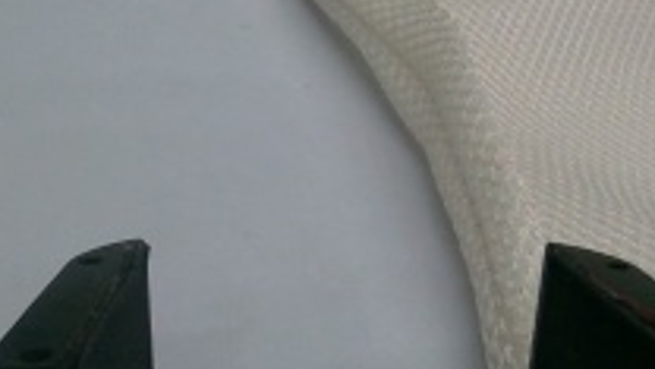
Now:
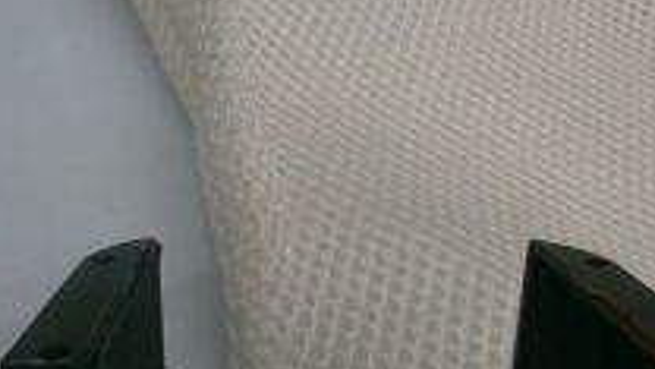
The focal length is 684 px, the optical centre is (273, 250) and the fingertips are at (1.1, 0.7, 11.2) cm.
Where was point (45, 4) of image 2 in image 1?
[282, 56]
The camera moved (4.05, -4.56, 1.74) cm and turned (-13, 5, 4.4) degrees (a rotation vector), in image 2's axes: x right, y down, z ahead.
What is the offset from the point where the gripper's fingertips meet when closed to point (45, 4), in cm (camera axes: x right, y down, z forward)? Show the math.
In image 1: (282, 56)
Lens distortion: small
Without the rotation = (282, 56) rotated by (13, -5, -4.4) degrees = (197, -125)
Parallax in x = 197 - 45 = 152 px
Pixels from centre = 197 - 273 = -76 px
Depth = (focal length * move right - pixels from centre * move ahead) / parallax = (684 * 4.05 - (-76) * 1.74) / 152 = (2770.2 - (-132.24)) / 152 = 2902.44 / 152 = 19.1 cm
Right of the camera = (x - centre x) * depth / focal length = (45 - 273) * 19.1 / 684 = -6.4 cm
Down from the camera = (y - centre y) * depth / focal length = (4 - 250) * 19.1 / 684 = -6.9 cm
From the fingertips = (right, down, depth) - fingertips = (-6.4, -6.9, 19.1) - (1.1, 0.7, 11.2) = (-7.5, -7.6, 7.9) cm
Between the fingers? no
